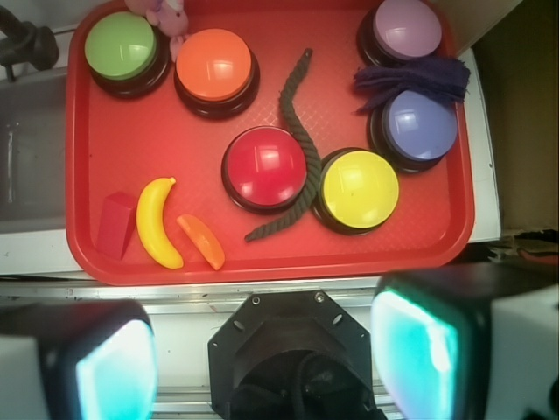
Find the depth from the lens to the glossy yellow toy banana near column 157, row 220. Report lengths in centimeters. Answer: Approximately 26.9cm
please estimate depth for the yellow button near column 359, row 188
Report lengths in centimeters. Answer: Approximately 26.6cm
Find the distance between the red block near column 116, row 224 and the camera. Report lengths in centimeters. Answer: Approximately 27.3cm
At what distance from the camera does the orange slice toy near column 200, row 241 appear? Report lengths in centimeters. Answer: Approximately 27.0cm
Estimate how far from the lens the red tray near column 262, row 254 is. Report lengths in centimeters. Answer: Approximately 29.0cm
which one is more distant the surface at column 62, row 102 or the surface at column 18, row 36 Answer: The surface at column 62, row 102
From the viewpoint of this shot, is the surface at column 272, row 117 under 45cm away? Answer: Yes
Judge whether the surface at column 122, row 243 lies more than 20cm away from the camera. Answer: Yes
